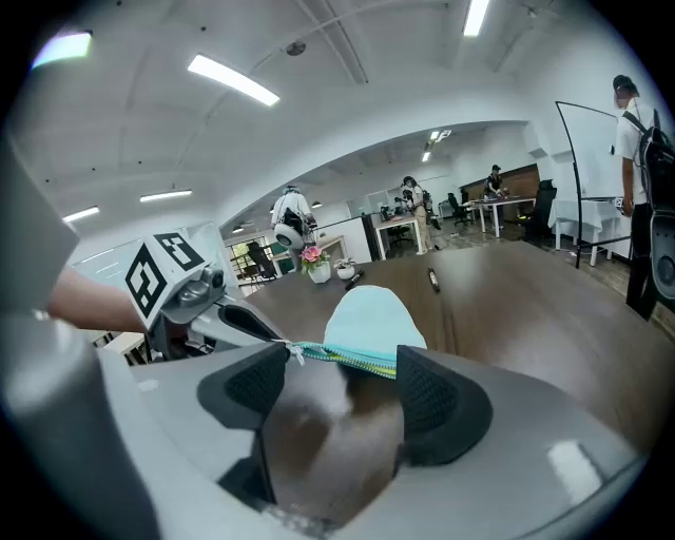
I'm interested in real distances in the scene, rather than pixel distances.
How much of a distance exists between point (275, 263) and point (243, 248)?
2.642 meters

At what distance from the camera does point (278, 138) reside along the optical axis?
2.643m

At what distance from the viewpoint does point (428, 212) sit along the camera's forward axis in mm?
2751

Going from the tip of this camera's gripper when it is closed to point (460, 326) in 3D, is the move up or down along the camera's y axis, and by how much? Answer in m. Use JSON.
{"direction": "down", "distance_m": 0.043}

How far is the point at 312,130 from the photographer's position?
2.409 metres

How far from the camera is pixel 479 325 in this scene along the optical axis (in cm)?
19.9

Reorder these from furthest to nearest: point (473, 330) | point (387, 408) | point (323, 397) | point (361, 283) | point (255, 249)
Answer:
point (255, 249), point (361, 283), point (473, 330), point (323, 397), point (387, 408)

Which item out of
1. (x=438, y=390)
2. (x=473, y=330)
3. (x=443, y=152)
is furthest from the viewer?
(x=443, y=152)

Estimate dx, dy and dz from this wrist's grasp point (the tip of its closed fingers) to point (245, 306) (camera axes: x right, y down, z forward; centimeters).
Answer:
(-11.5, -0.4, 7.6)

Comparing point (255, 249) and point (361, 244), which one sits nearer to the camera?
point (361, 244)

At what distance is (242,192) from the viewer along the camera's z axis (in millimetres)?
3504

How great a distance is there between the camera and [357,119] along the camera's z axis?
211.3 cm

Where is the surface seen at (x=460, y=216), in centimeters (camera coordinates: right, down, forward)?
(385.5, -164.7, 429.9)

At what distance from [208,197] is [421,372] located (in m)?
5.974

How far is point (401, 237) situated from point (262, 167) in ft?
12.811

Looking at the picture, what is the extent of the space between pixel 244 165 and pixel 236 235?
2.258 meters

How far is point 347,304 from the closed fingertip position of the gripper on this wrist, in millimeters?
179

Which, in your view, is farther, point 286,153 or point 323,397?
point 286,153

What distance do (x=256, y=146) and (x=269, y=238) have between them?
2833 millimetres

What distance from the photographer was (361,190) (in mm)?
4840

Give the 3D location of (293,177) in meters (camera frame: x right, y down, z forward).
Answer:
(-0.953, -1.830, 2.913)

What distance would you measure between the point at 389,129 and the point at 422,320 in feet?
9.745

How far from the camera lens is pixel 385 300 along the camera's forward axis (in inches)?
11.03

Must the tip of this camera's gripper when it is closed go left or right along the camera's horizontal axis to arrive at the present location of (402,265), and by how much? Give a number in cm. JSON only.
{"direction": "right", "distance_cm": 23.0}

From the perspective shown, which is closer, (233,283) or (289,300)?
(289,300)

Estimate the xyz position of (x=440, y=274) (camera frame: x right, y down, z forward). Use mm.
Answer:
(276, 19, 400)

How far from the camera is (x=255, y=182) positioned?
3.269 meters
